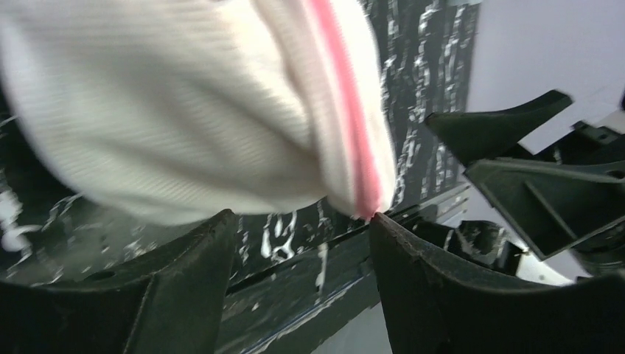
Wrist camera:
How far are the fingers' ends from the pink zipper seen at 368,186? My estimate: 4 cm.
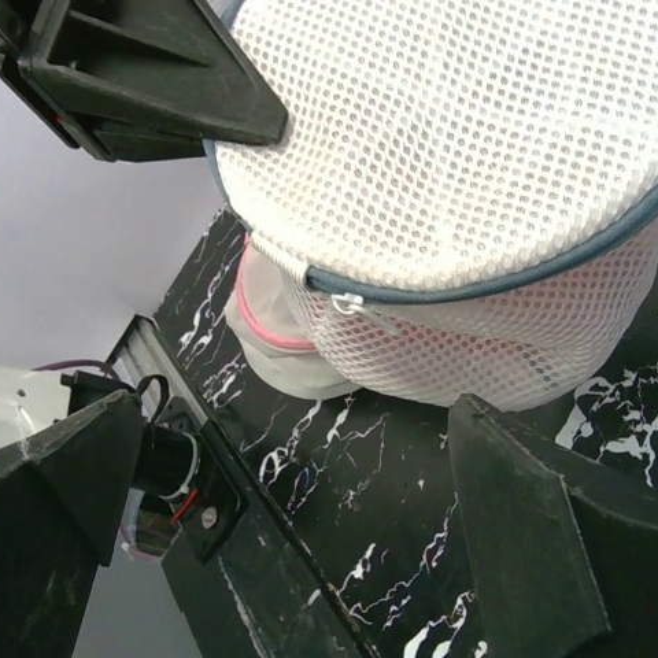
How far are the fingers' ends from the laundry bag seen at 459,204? My estimate: 8 cm.
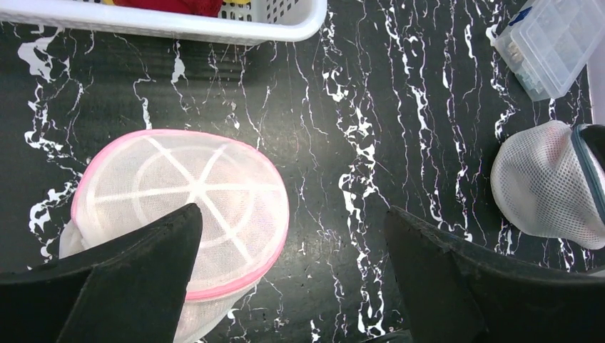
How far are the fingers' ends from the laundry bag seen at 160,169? My estimate: 14 cm.
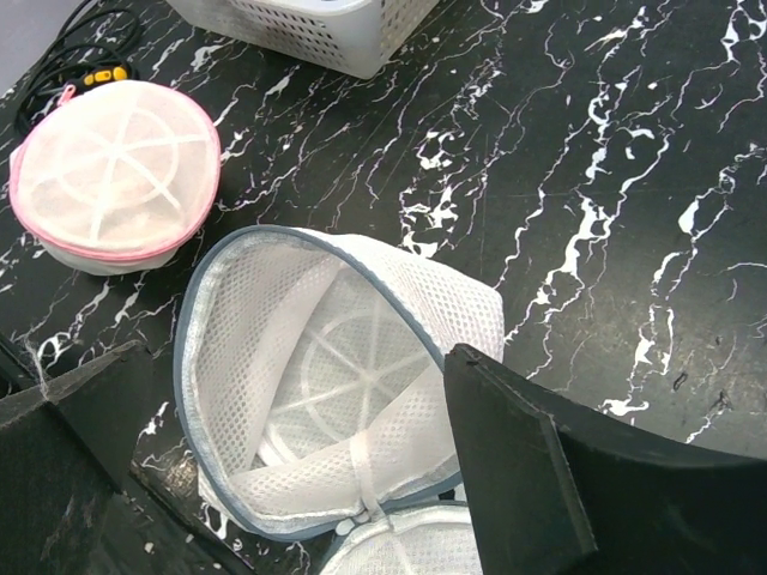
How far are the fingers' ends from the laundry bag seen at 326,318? My estimate: 21 cm.
